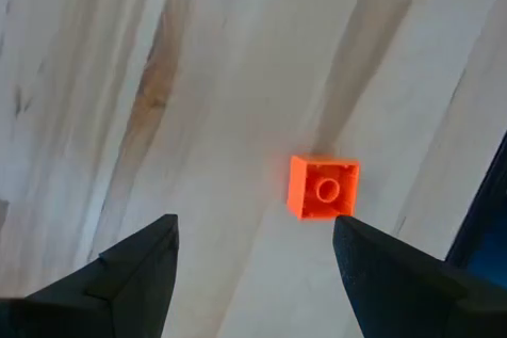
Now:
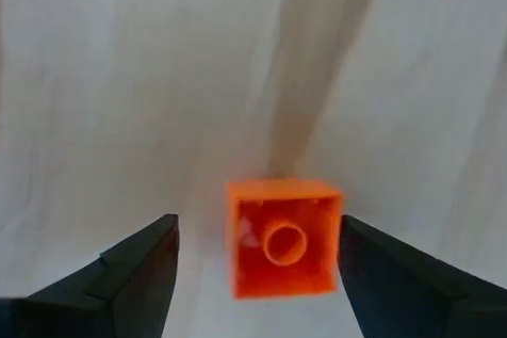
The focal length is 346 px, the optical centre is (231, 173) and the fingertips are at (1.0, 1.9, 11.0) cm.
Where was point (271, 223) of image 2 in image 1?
[320, 178]
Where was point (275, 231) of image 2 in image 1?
[323, 183]
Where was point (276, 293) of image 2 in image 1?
[323, 216]
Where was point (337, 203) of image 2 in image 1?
[356, 169]
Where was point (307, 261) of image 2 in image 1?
[338, 201]
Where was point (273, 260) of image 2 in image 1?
[321, 199]
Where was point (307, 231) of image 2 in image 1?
[340, 183]
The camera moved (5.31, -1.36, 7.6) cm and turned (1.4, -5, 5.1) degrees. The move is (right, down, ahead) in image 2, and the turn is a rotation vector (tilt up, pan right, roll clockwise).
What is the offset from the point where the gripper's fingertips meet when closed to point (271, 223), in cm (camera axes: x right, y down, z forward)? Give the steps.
In image 1: (320, 178)
Lens distortion: small
With the camera's turn undone = (320, 178) rotated by (-1.4, 5, -5.1) degrees = (353, 177)
Disparity in x = 353 − 271 = 82 px
Pixels from centre = 353 − 231 = 122 px
Depth = (focal length × move right − pixels from centre × move ahead) ÷ disparity = (346 × 5.31 − 122 × 7.6) ÷ 82 = (1837.26 − 927.2) ÷ 82 = 910.06 ÷ 82 = 11.1 cm
Right of the camera = (x − centre x) × depth ÷ focal length = (271 − 231) × 11.1 ÷ 346 = 1.3 cm
Down from the camera = (y − centre y) × depth ÷ focal length = (223 − 173) × 11.1 ÷ 346 = 1.6 cm
Offset = (right, down, depth) − fingertips = (1.3, 1.6, 11.1) − (1.0, 1.9, 11.0) = (0.3, -0.3, 0.1) cm
Between the fingers? yes
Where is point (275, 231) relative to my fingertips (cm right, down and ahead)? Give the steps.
In image 1: (323, 183)
Lens distortion: small
With the camera's turn undone = (323, 183) rotated by (-1.4, 5, -5.1) degrees = (357, 182)
Disparity in x = 357 − 275 = 82 px
Pixels from centre = 357 − 231 = 126 px
Depth = (focal length × move right − pixels from centre × move ahead) ÷ disparity = (346 × 5.31 − 126 × 7.6) ÷ 82 = (1837.26 − 957.6) ÷ 82 = 879.66 ÷ 82 = 10.7 cm
Right of the camera = (x − centre x) × depth ÷ focal length = (275 − 231) × 10.7 ÷ 346 = 1.4 cm
Down from the camera = (y − centre y) × depth ÷ focal length = (231 − 173) × 10.7 ÷ 346 = 1.8 cm
Offset = (right, down, depth) − fingertips = (1.4, 1.8, 10.7) − (1.0, 1.9, 11.0) = (0.4, -0.1, -0.3) cm
Between the fingers? yes
